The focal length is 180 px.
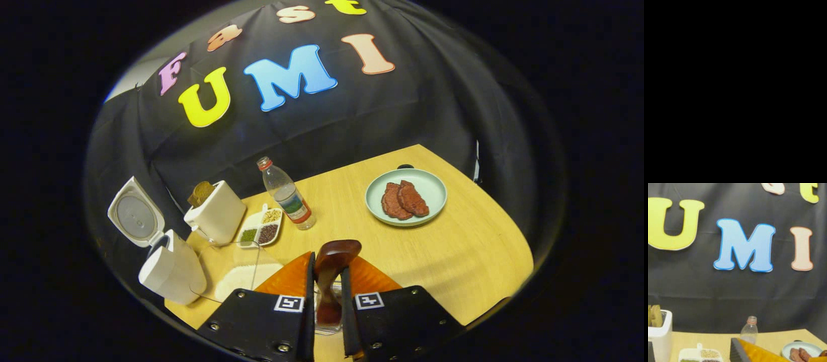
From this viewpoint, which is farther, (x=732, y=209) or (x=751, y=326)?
(x=732, y=209)

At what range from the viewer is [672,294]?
35.89 inches

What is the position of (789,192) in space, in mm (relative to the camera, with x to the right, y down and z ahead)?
(386, -586, 1010)

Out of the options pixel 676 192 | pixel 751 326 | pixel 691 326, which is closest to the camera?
pixel 751 326

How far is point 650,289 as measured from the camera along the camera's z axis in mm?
865

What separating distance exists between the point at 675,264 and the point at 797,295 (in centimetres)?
77.8

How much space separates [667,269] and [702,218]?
384 mm

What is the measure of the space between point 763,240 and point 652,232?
65.4 centimetres

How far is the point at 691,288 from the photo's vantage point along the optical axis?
0.942 metres

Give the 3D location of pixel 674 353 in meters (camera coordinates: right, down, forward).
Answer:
(-0.245, 0.396, 0.623)

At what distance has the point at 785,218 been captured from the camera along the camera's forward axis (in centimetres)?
102.2

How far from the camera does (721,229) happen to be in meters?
0.951

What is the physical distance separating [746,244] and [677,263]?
414mm

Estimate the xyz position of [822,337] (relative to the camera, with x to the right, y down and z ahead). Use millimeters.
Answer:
(635, 499, 1030)

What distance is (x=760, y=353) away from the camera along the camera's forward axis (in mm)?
120

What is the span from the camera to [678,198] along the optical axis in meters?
0.862

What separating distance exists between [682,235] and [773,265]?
1.858ft

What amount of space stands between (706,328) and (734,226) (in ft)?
2.340

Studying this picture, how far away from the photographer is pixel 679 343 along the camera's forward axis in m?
0.713

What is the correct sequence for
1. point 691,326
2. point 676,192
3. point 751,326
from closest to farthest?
point 751,326 < point 676,192 < point 691,326

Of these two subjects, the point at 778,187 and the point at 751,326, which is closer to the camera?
the point at 751,326

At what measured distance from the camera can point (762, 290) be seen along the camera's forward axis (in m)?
1.039
